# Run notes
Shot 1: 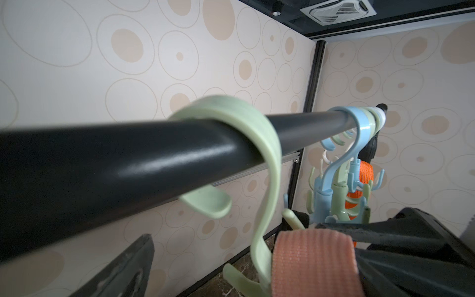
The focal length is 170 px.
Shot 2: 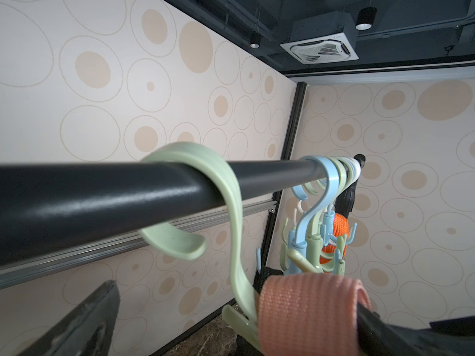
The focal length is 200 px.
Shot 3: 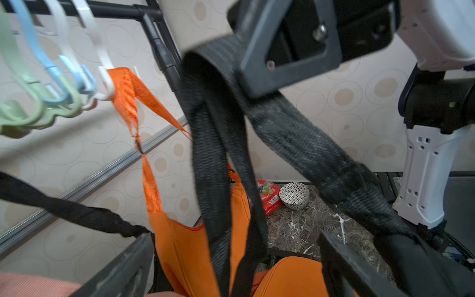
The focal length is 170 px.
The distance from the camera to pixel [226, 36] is 8.1 cm.
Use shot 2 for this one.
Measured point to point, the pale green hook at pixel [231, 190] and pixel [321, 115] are 89.1 cm apart.
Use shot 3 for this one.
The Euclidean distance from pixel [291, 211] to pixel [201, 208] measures 65.0 cm.
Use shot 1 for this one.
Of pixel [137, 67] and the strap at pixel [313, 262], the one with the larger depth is pixel [137, 67].
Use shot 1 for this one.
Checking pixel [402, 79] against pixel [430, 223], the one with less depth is pixel [430, 223].
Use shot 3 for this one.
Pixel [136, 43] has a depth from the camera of 66.8 cm.
